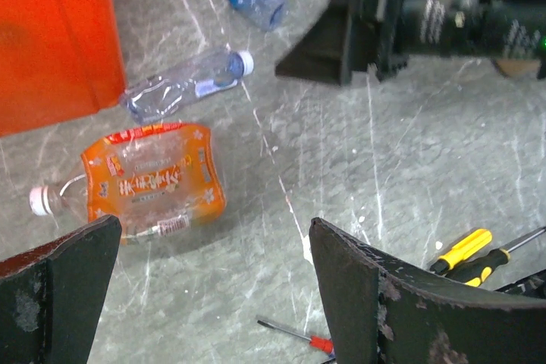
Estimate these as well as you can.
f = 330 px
From the viewpoint of someone standing in front of the camera but facing toward the lens, on which side, right or left, does the white cap seen at (x=39, y=201) sit relative to the blue-labelled bottle seen at (x=211, y=72)?
=> right
Would a line sliding down from the top of the photo reach the blue-labelled bottle seen at (x=211, y=72) before the white cap seen at (x=39, y=201)?
=> yes
Turning the picture 90 degrees clockwise into portrait, which half would hold the white cap seen at (x=39, y=201), the bottom or top?
=> top
